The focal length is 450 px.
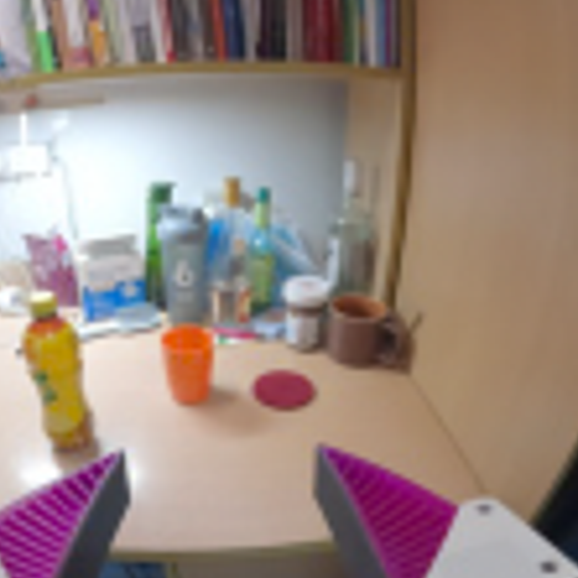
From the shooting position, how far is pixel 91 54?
0.568 metres

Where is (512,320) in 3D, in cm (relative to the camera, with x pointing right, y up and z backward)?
(25.9, -3.6, -47.6)

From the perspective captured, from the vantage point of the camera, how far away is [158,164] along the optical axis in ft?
3.228

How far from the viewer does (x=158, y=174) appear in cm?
99.2

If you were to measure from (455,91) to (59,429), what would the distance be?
675 millimetres

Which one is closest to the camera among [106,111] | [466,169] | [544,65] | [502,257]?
[544,65]

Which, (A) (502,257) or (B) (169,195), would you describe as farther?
(B) (169,195)

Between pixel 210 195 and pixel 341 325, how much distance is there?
0.439 meters

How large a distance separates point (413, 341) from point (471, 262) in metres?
0.209

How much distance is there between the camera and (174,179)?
1.006m

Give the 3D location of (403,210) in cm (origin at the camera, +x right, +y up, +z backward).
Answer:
(19.5, 12.9, -74.2)

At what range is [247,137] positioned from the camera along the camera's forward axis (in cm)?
100.7

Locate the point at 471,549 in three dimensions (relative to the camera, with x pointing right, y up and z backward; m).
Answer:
(0.043, -0.057, -0.082)

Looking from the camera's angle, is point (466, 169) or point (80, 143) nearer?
point (466, 169)

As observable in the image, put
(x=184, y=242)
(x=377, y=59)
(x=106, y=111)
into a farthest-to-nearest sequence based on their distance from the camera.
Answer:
(x=106, y=111)
(x=184, y=242)
(x=377, y=59)

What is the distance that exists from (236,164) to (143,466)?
72.9cm

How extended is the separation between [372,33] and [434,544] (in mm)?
711

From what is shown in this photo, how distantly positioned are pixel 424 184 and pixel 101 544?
665 mm

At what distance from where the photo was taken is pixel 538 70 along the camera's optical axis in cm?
37.9

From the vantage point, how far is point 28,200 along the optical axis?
0.934m

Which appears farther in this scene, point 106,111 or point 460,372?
point 106,111

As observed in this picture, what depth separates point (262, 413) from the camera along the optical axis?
62.5cm

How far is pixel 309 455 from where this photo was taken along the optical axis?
55.5cm
